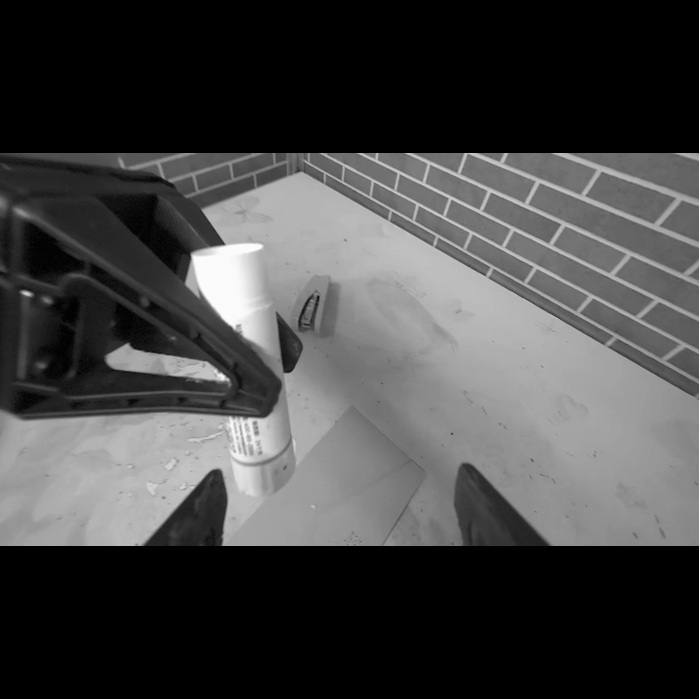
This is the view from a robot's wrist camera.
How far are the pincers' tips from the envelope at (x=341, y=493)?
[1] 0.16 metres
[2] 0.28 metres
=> 2
